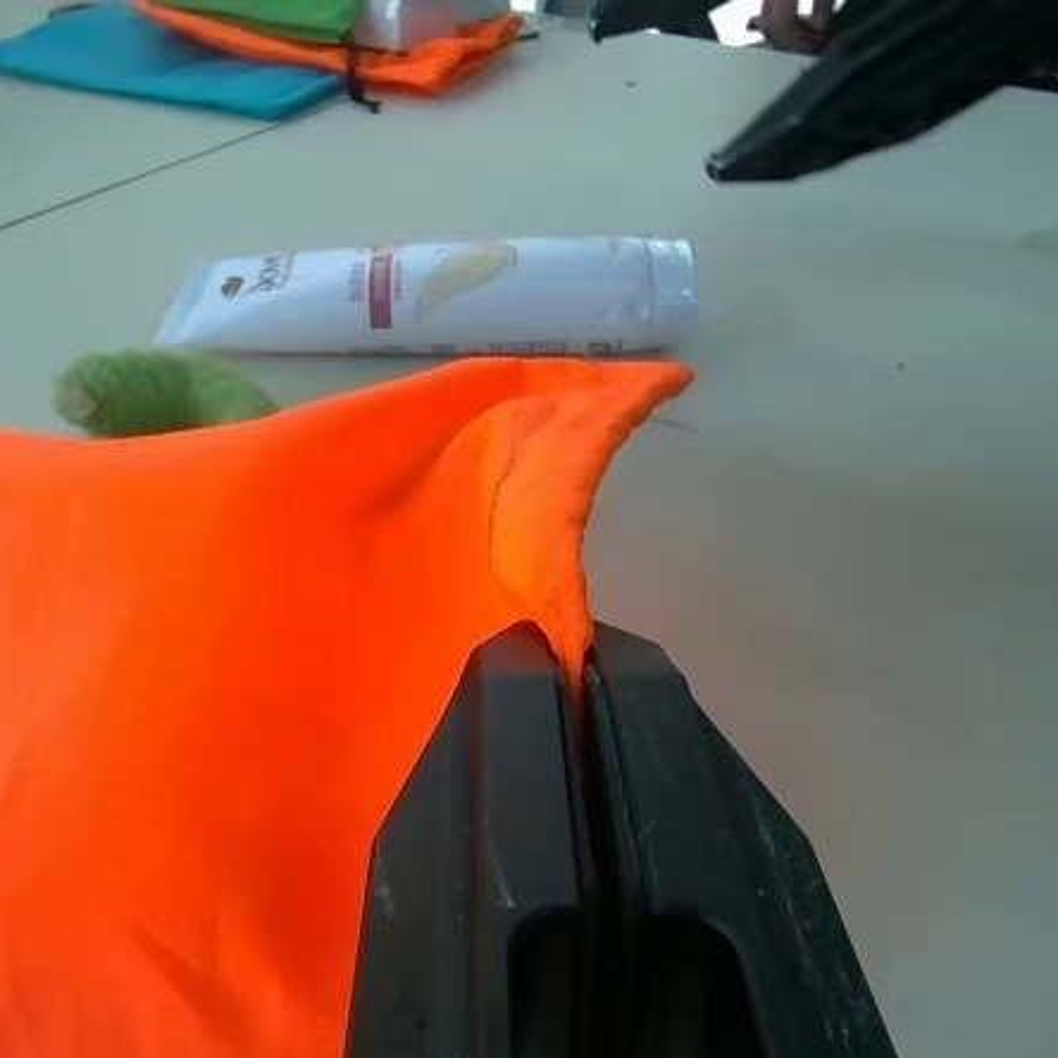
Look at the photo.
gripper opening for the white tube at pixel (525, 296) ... 3 centimetres
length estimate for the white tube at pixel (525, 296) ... 16 centimetres
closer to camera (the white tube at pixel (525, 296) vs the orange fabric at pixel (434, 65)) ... the white tube
